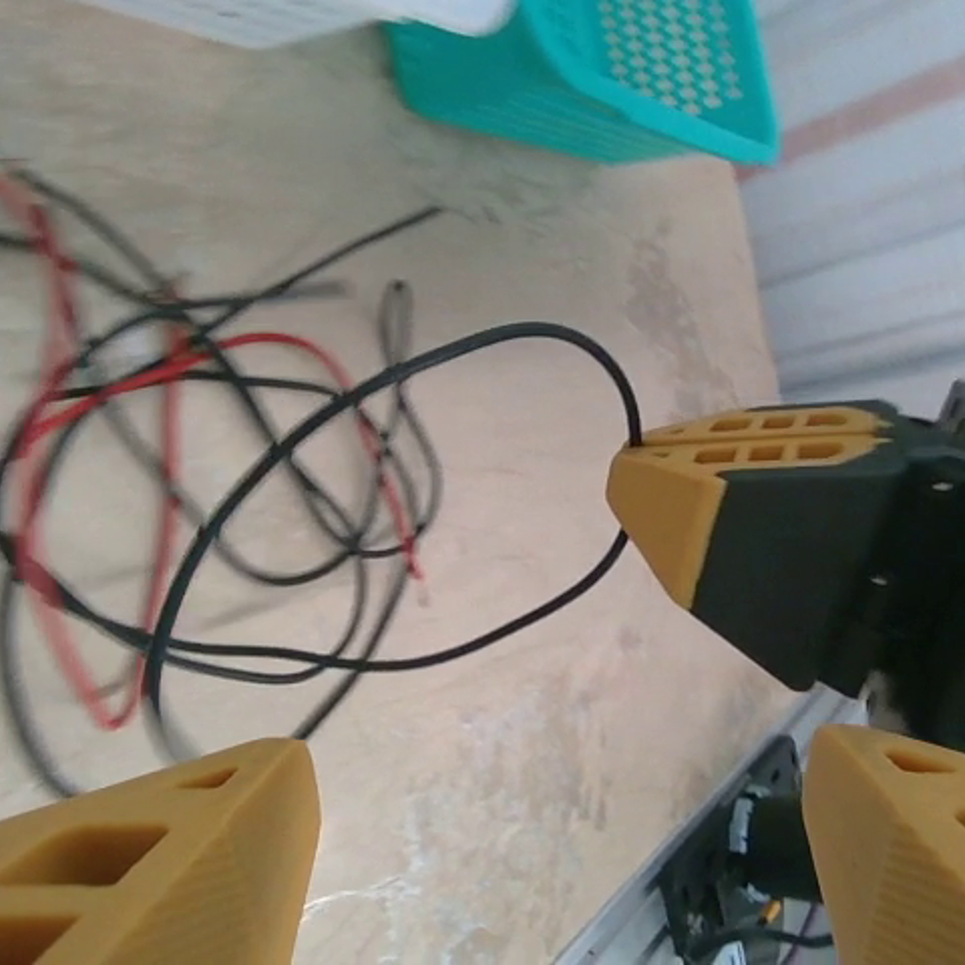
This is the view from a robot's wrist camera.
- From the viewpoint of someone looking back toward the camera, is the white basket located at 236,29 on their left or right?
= right
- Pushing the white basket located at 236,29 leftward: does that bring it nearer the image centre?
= no
